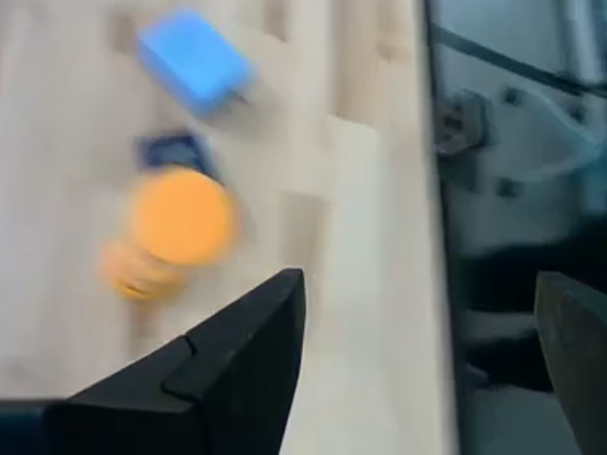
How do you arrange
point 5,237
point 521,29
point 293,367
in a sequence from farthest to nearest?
point 521,29
point 5,237
point 293,367

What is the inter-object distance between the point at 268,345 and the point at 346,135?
1.130 ft

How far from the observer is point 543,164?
1732 mm

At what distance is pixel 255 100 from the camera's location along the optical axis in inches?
15.13

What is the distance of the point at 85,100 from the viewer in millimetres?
334

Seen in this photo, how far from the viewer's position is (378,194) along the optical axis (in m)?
0.409

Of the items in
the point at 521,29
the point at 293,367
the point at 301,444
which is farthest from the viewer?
the point at 521,29

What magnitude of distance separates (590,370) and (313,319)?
28.3cm

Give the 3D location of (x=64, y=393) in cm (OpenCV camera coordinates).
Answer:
(-12.2, 8.6, 28.8)

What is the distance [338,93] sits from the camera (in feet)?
1.376

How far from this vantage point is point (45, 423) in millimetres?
38

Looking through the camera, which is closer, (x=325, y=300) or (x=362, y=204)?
(x=325, y=300)

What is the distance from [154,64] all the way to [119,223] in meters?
0.106

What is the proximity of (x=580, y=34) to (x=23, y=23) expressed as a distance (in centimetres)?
234.9

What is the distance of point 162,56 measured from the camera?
0.335 meters

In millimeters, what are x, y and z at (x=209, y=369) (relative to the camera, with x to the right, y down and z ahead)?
(-12, 18, 68)

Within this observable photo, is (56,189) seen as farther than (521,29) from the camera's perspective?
No

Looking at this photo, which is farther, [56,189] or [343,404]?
[343,404]

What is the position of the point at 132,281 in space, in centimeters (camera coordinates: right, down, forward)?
(-9.2, 2.9, 29.9)

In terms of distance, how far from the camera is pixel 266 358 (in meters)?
0.081

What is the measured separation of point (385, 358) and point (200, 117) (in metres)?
0.212

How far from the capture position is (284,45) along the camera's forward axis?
410 millimetres

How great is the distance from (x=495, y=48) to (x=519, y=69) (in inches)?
4.92
